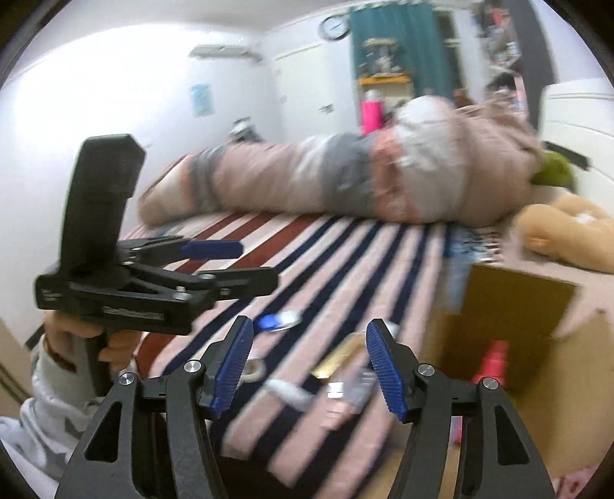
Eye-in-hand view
- Judging by depth only, is the rolled quilt seen at column 345, row 180 nearer to the viewer than the spot at pixel column 454, row 349? (Y/N)
- N
- Please compute the straight-line distance between the spot at pixel column 428, row 407 and the rolled quilt seen at column 345, row 180.
- about 63.0 centimetres
- Give the depth of the spot at pixel column 359, row 75 relative to the camera.
- about 215.2 centimetres
- What's the depth of the spot at pixel column 442, row 164 in this frame?
- about 44.9 centimetres
- How far away from the viewer does the spot at pixel column 206, row 265 sit?
- about 58.0 centimetres
- How far does the camera sit from the spot at pixel column 205, row 194?
- about 84.9 centimetres
- How far away from the viewer does the spot at pixel column 403, row 375 sit?
- about 7.7 centimetres
- Quick check: how far is the spot at pixel column 206, row 265 from the spot at pixel column 454, row 349?
- about 57.0 centimetres
